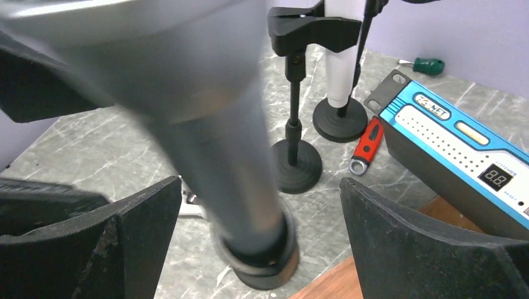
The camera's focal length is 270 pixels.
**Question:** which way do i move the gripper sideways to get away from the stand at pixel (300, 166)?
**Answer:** left

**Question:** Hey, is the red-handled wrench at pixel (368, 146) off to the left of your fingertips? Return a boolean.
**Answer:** false

